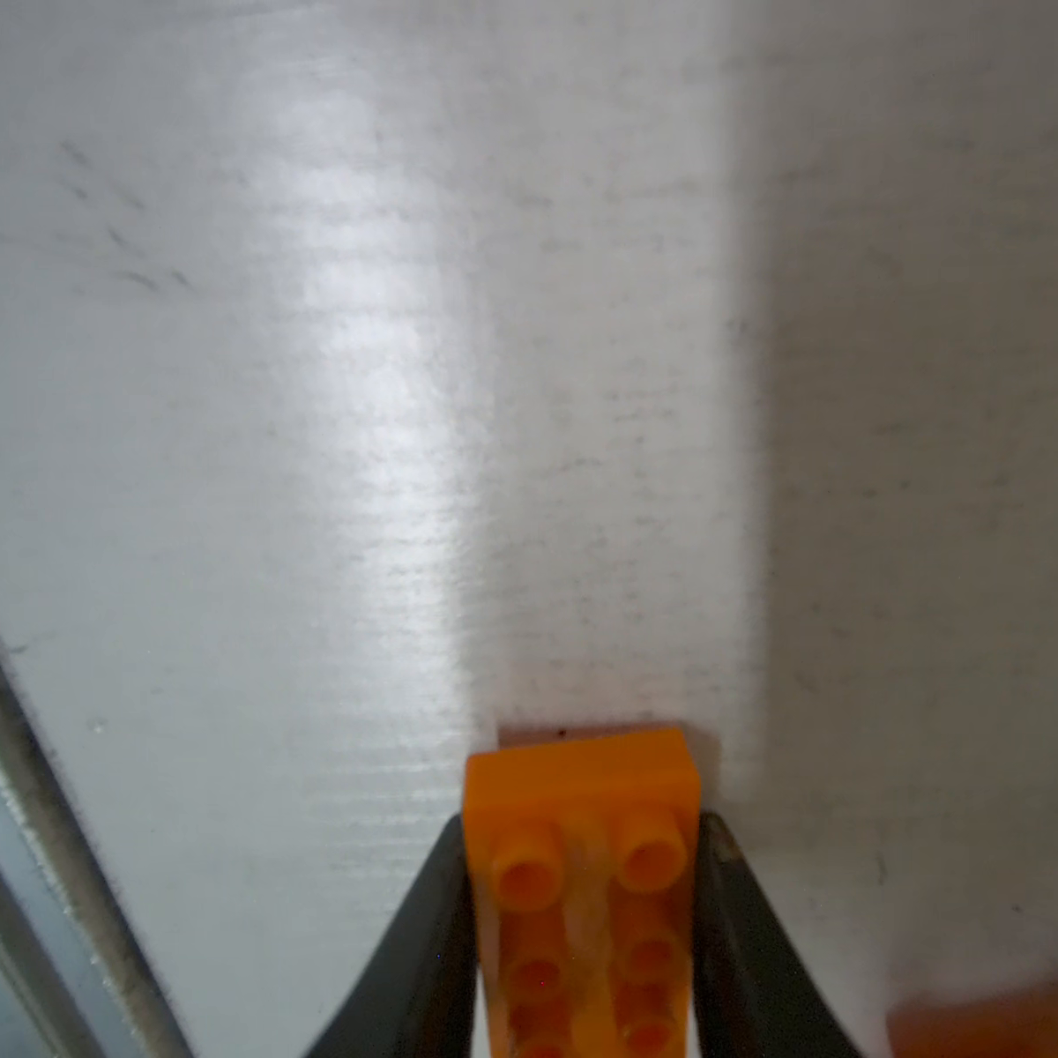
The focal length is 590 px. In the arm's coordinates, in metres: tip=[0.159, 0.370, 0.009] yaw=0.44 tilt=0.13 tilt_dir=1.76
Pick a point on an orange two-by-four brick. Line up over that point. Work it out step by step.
Orange two-by-four brick: pixel (577, 813)
Going straight down, the gripper lands at: (592, 855)
Error right in the image ≈ -0.003 m
Error up in the image ≈ 0.017 m
Image right, in the arm's axes = (cos(yaw), sin(yaw)) = (cos(0.44), sin(0.44)) = (0.905, 0.426)
Image up, in the arm's axes = (-sin(yaw), cos(yaw)) = (-0.426, 0.905)
Move = error right × image right + error up × image up = -0.003 × (0.905, 0.426) + 0.017 × (-0.426, 0.905) = (-0.010, 0.014) m
New position = tip + move = (0.159, 0.370) + (-0.010, 0.014) = (0.149, 0.384) m
Length of the move = √((-0.010)² + 0.014²) = 0.017 m
Already lined up (within 0.02 m)? 0.017 < 0.02, so yes
